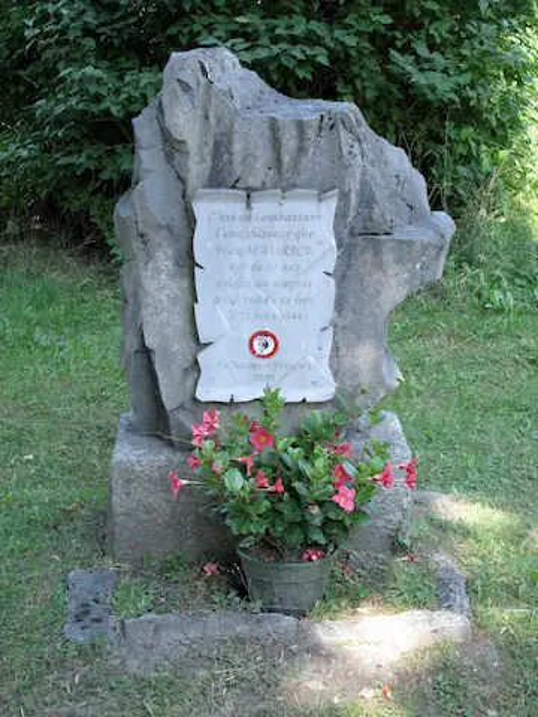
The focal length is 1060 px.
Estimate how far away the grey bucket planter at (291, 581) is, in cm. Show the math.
Edges: (237, 554), (334, 562)
Actual size ≈ 29.3 cm
Apparent size = √((334 − 237)² + (562 − 554)²) = 97 px
Depth = focal length × actual size / apparent size = 1060 × 29.3 / 97 = 320.2 cm
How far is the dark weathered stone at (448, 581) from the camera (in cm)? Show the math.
Edges: (435, 554), (469, 617)
Actual size ≈ 23.0 cm
Apparent size = √((469 − 435)² + (617 − 554)²) = 72 px
Depth = focal length × actual size / apparent size = 1060 × 23.0 / 72 = 338.6 cm
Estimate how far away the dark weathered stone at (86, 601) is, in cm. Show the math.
Edges: (93, 568), (88, 642)
Actual size ≈ 23.1 cm
Apparent size = √((93 − 88)² + (642 − 568)²) = 74 px
Depth = focal length × actual size / apparent size = 1060 × 23.1 / 74 = 330.9 cm
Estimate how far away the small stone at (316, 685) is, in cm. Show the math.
Edges: (303, 684), (326, 687)
Actual size ≈ 6.4 cm
Apparent size = √((326 − 303)² + (687 − 684)²) = 23 px
Depth = focal length × actual size / apparent size = 1060 × 6.4 / 23 = 295.0 cm
